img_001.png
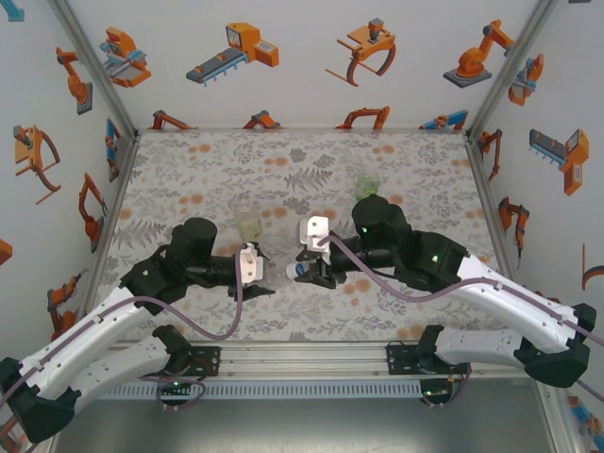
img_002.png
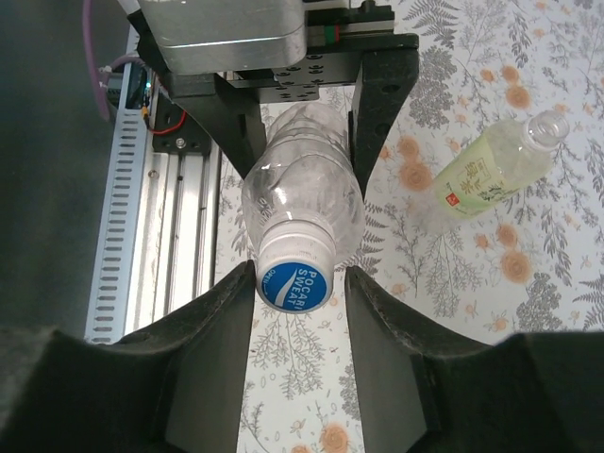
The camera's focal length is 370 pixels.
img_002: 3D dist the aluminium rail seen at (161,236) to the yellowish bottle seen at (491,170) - 14.0 inches
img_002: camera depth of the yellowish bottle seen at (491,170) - 12.6 inches
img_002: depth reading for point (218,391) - 3.3 inches
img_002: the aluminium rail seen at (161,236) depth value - 17.1 inches
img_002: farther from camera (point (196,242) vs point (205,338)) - point (196,242)
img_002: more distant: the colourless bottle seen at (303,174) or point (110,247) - point (110,247)
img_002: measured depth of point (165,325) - 3.4 inches
